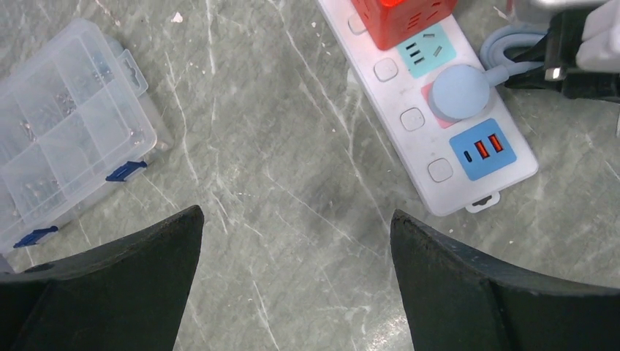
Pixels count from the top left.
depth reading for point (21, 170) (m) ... 0.288
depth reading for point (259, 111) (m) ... 0.286
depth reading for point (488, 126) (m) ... 0.218
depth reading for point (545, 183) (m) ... 0.238
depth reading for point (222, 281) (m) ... 0.293
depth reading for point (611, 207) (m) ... 0.229
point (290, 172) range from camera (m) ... 0.280
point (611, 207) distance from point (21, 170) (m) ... 0.492
